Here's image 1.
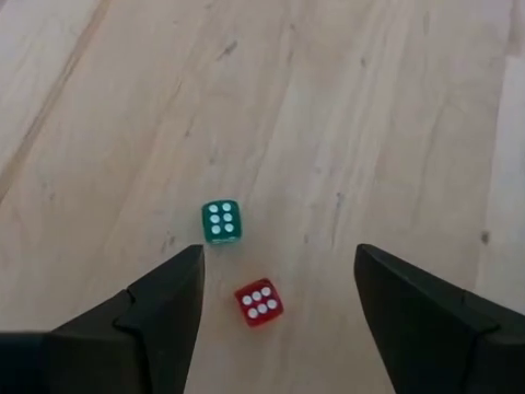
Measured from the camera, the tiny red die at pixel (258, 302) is 124mm away.
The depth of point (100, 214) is 137mm.
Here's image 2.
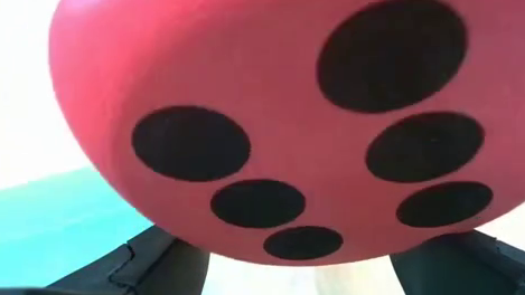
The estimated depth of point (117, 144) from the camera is 54mm.
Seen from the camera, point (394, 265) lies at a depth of 98mm.
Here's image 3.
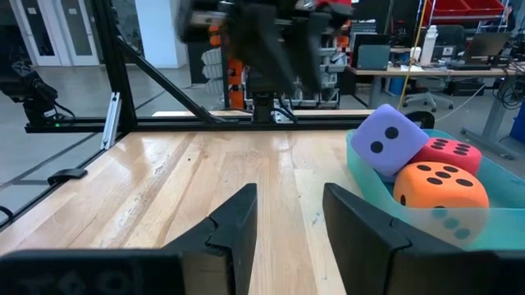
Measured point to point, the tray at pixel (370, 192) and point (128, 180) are 415mm apart.
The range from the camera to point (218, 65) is 2659mm.
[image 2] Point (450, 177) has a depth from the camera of 62mm.
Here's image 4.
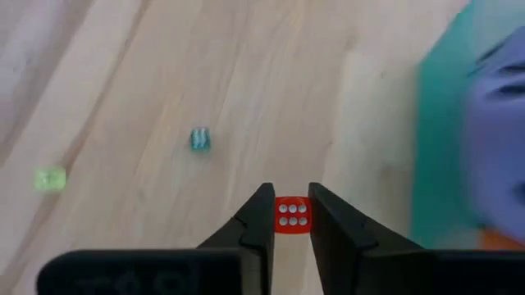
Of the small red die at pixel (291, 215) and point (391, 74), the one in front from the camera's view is the small red die at pixel (291, 215).
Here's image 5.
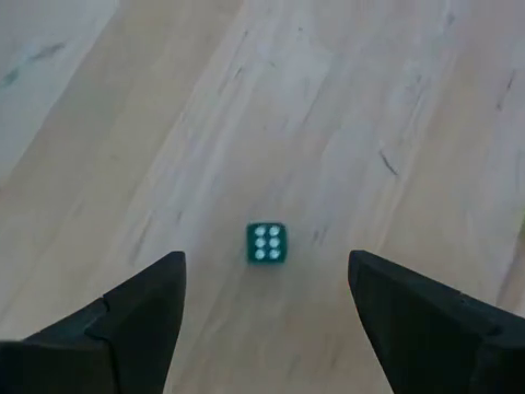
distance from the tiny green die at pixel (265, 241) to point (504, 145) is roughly 106mm
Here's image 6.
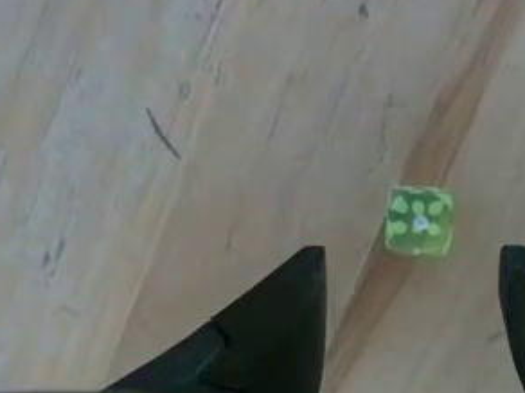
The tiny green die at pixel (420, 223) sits 127mm from the camera.
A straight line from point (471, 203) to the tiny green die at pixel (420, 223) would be 13mm long.
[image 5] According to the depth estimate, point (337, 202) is 138mm from the camera.
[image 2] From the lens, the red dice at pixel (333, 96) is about 49mm away.
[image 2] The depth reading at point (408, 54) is 45mm.
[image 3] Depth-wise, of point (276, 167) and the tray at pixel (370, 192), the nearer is the tray at pixel (370, 192).
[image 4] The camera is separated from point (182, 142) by 211mm.
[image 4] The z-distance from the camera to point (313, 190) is 99mm.
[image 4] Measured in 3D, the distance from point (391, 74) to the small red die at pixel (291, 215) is 204mm.
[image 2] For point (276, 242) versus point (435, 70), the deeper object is point (276, 242).
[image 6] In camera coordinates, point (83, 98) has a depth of 143mm.
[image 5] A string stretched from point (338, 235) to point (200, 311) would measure 58mm.
